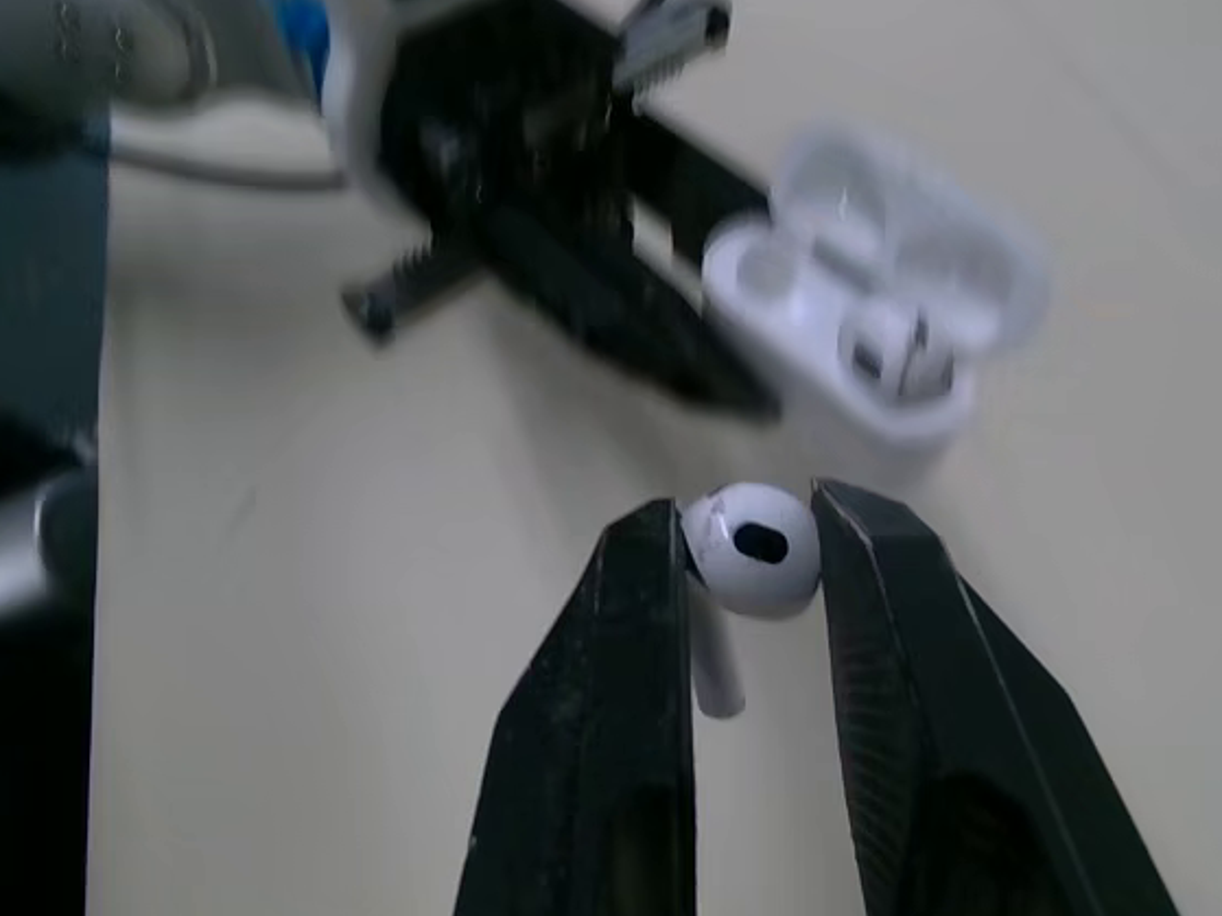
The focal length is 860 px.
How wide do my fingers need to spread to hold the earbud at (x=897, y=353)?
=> That'd be about 0.021m.
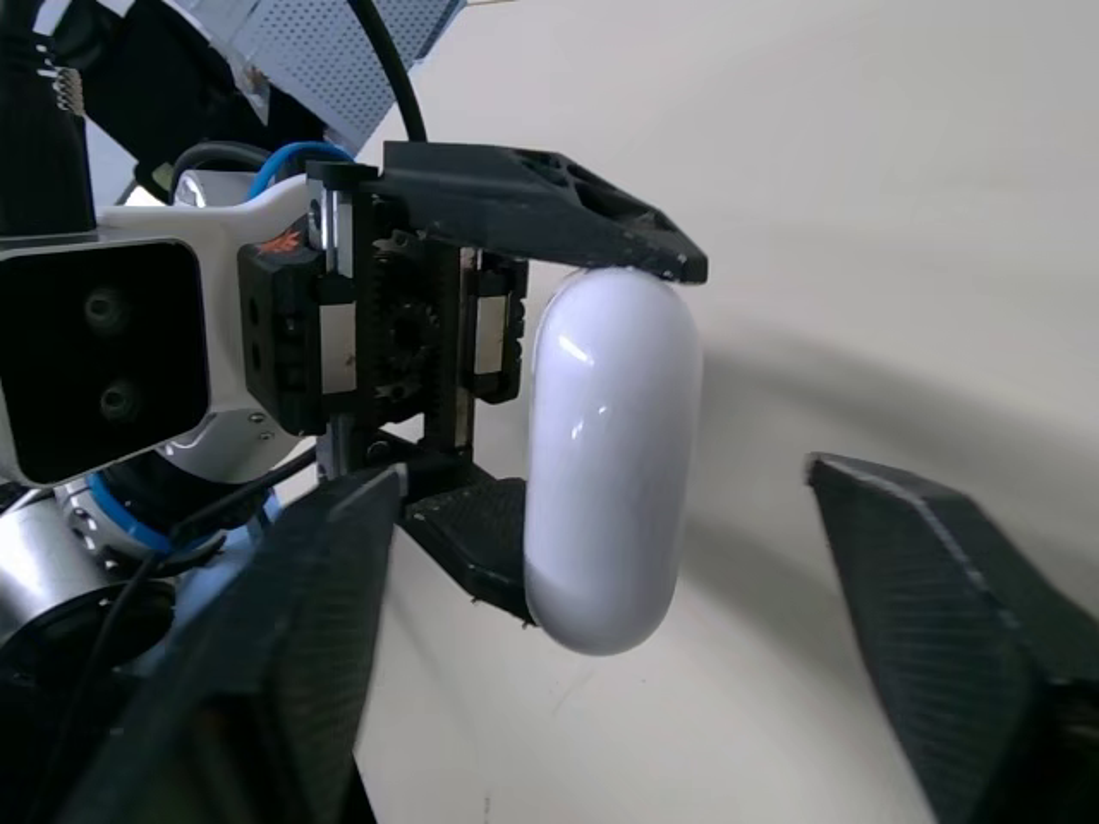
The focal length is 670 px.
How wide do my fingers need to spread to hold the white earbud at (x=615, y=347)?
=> That'd be about 0.022m.
